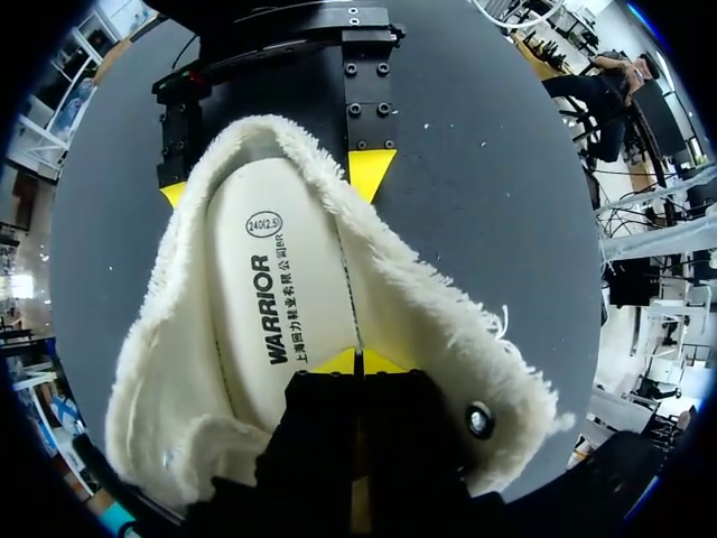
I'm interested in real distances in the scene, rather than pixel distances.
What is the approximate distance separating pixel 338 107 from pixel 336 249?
10.0cm

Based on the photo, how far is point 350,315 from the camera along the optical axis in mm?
107

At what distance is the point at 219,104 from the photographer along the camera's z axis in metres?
0.122

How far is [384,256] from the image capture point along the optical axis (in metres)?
0.086

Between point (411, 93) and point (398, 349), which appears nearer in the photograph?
point (398, 349)

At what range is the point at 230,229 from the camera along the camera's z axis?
0.324ft

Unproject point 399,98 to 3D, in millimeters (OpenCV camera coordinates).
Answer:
(27, -114, 134)

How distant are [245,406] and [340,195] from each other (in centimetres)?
11.2

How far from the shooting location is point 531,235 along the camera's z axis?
0.137m

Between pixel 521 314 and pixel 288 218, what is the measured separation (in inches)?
6.09

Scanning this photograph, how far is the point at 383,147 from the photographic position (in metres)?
0.089

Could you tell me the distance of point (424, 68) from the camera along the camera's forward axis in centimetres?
13.8

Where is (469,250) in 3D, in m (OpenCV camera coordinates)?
(0.065, -0.008, 0.131)

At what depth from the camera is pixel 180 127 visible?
0.078 meters

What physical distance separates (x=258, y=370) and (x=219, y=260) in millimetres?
56

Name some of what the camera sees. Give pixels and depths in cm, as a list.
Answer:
- insole [275,302]: 10.0 cm

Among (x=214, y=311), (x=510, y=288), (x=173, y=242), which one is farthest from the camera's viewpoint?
(x=510, y=288)

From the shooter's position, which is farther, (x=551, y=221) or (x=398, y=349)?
(x=551, y=221)
